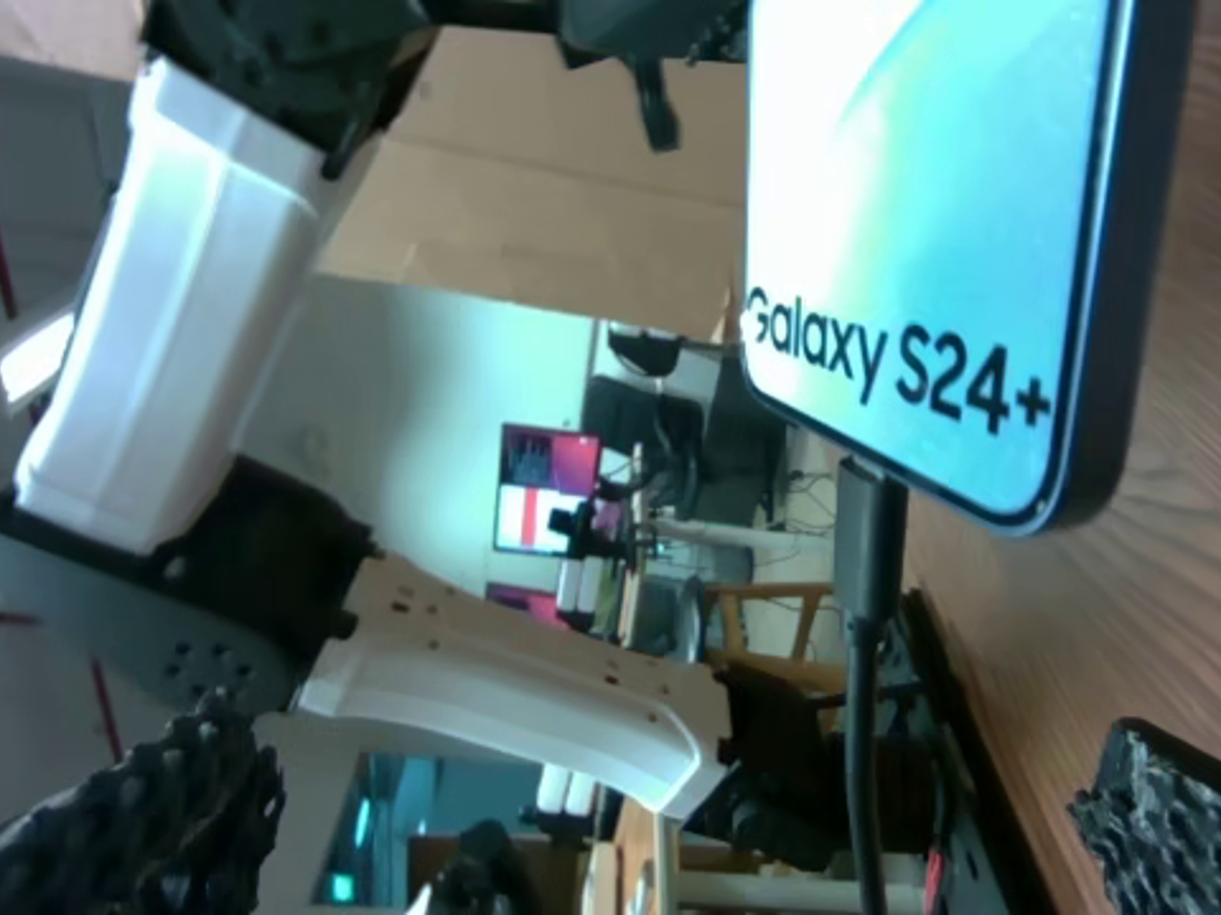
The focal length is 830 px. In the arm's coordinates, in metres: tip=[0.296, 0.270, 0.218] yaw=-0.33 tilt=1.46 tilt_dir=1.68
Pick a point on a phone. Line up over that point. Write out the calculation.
Phone: pixel (960, 232)
Going straight down, the gripper lands: right of the image
Gap right in the image ~ 0.053 m, ignoring height (the point only appears left of the landing spot because of the viewpoint)
Gap up in the image ~ 0.033 m
Image right, in the arm's axes = (cos(yaw), sin(yaw)) = (cos(-0.33), sin(-0.33)) = (0.946, -0.324)
Image up, in the arm's axes = (-sin(yaw), cos(yaw)) = (0.324, 0.946)
Move = gap right * image right + gap up * image up = 0.053 * (0.946, -0.324) + 0.033 * (0.324, 0.946) = (0.061, 0.014) m
New position = tip + move = (0.296, 0.270) + (0.061, 0.014) = (0.357, 0.284) m
Length of the move = sqrt(0.061**2 + 0.014**2) = 0.063 m
Already lined up (within 0.02 m)? 0.063 >= 0.02, so no
